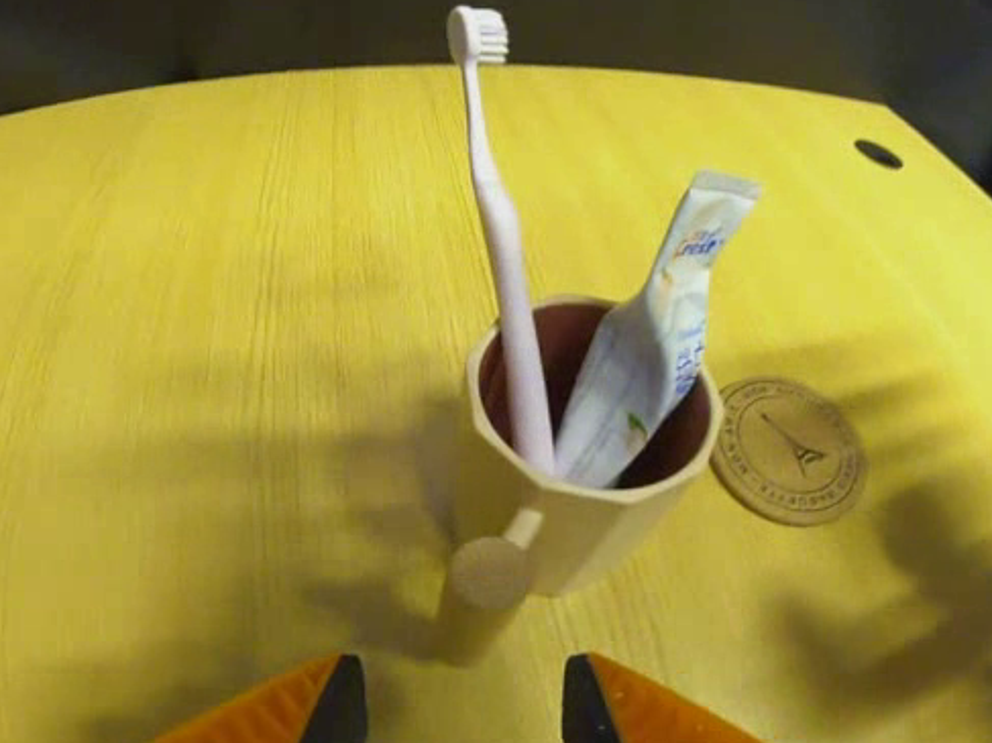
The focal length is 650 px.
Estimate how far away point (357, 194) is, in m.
0.39
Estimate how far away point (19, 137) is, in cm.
41.6
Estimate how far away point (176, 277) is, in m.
0.33
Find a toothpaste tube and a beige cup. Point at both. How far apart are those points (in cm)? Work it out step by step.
Toothpaste tube: pixel (638, 371), depth ≈ 19.5 cm
Beige cup: pixel (548, 530), depth ≈ 18.7 cm
Gap in the image plane ≈ 6.0 cm
Depth gap = 19.5 - 18.7 = 0.8 cm
Total distance = √(gap in the image plane² + depth gap²) = √(6.0² + 0.8²) = 6.1 cm
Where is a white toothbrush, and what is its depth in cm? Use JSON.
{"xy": [475, 31], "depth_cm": 15.8}
